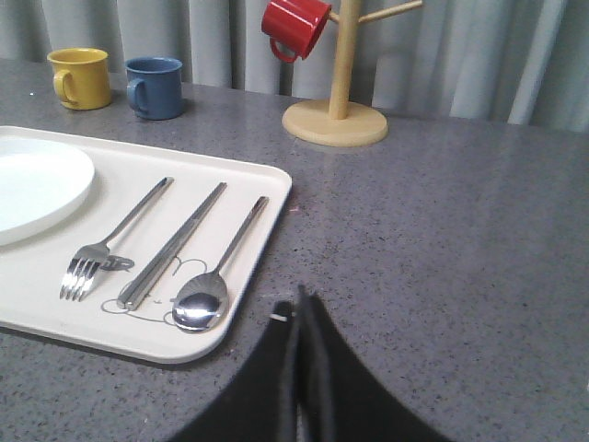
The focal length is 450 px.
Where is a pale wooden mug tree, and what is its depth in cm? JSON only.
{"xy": [338, 122], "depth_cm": 62.3}
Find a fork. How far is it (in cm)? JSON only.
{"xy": [90, 257], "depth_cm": 35.9}
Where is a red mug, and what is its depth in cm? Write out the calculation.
Position in the image: (293, 23)
Edges: (263, 15), (318, 37)
Size in the image = √((318 − 263)² + (37 − 15)²) = 59 px
Actual size ≈ 7.4 cm
Distance from the camera = focal length × actual size / size in the image = 450 × 7.4 / 59 = 56.4 cm
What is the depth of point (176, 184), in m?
0.477
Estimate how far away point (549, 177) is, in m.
0.543
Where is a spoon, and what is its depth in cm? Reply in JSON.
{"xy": [201, 301], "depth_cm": 32.4}
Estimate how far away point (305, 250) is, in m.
0.399
